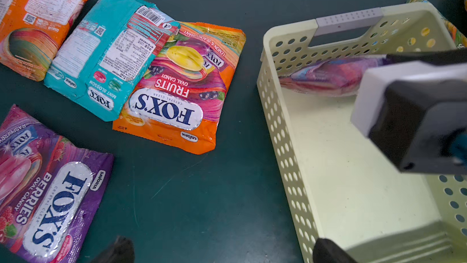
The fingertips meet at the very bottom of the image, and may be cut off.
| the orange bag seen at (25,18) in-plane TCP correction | Left 27.1 centimeters / up 10.8 centimeters |
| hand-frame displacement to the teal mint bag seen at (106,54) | Left 15.1 centimeters / up 6.8 centimeters / forward 20.7 centimeters |
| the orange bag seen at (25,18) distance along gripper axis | 24.2 centimeters |
